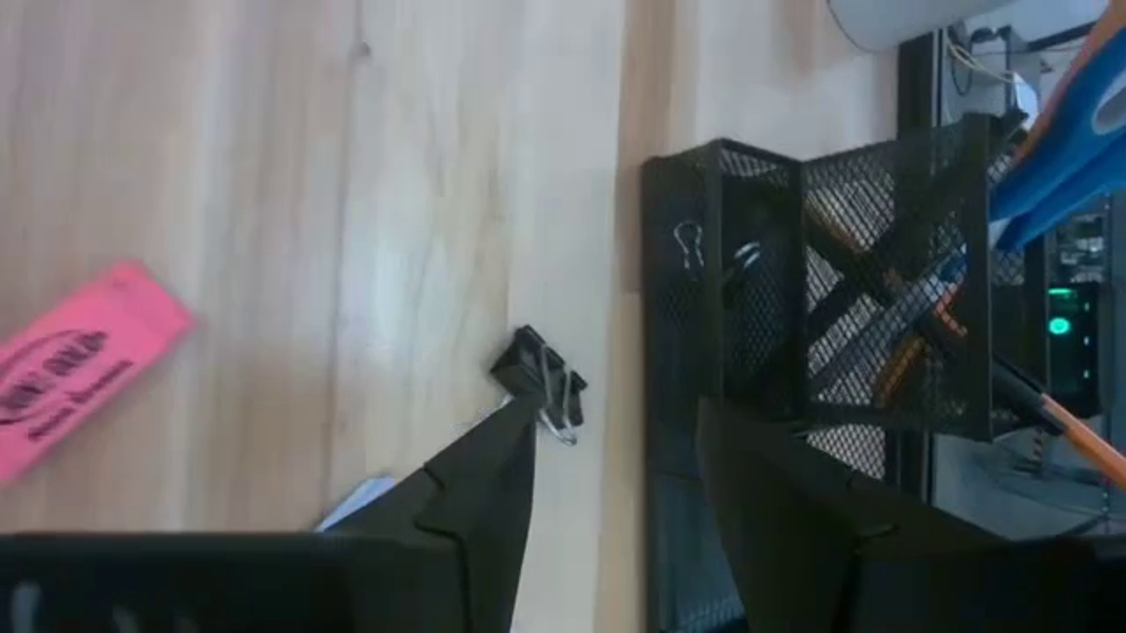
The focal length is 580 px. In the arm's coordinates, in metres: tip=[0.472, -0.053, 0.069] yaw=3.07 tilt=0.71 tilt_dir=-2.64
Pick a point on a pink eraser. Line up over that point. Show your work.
Pink eraser: at (80, 373)
Spot straight below the gripper: (442, 378)
Gap right in the image ≈ -0.086 m
Gap up in the image ≈ 0.007 m
Image right, in the arm's axes = (cos(yaw), sin(yaw)) = (cos(3.07), sin(3.07)) = (-0.997, 0.072)
Image up, in the arm's axes = (-sin(yaw), cos(yaw)) = (-0.072, -0.997)
Move = gap right · image right + gap up · image up = -0.086 · (-0.997, 0.072) + 0.007 · (-0.072, -0.997) = (0.085, -0.013) m
Target = tip + move = (0.472, -0.053) + (0.085, -0.013) = (0.557, -0.066) m
Length of the move = √(0.085² + (-0.013)²) = 0.086 m
Lined up before moving (within 0.02 m)? 0.086 ≥ 0.02, so no
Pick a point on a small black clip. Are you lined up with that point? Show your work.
Small black clip: at (541, 380)
Spot straight below the gripper: (442, 378)
Gap right in the image ≈ 0.027 m
Gap up in the image ≈ -0.001 m
Image right, in the arm's axes = (cos(yaw), sin(yaw)) = (cos(3.07), sin(3.07)) = (-0.997, 0.072)
Image up, in the arm's axes = (-sin(yaw), cos(yaw)) = (-0.072, -0.997)
Move = gap right · image right + gap up · image up = 0.027 · (-0.997, 0.072) + (-0.001) · (-0.072, -0.997) = (-0.027, 0.003) m
Target = tip + move = (0.472, -0.053) + (-0.027, 0.003) = (0.445, -0.050) m
Length of the move = √((-0.027)² + 0.003²) = 0.027 m
Lined up (within 0.02 m)? 0.027 ≥ 0.02, so no
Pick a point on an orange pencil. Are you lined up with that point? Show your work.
Orange pencil: at (915, 338)
Spot straight below the gripper: (442, 378)
Gap right in the image ≈ 0.148 m
Gap up in the image ≈ 0.012 m
Image right, in the arm's axes = (cos(yaw), sin(yaw)) = (cos(3.07), sin(3.07)) = (-0.997, 0.072)
Image up, in the arm's axes = (-sin(yaw), cos(yaw)) = (-0.072, -0.997)
Move = gap right · image right + gap up · image up = 0.148 · (-0.997, 0.072) + 0.012 · (-0.072, -0.997) = (-0.148, -0.001) m
Target = tip + move = (0.472, -0.053) + (-0.148, -0.001) = (0.324, -0.054) m
Length of the move = √((-0.148)² + (-0.001)²) = 0.148 m
Lined up (within 0.02 m)? 0.148 ≥ 0.02, so no
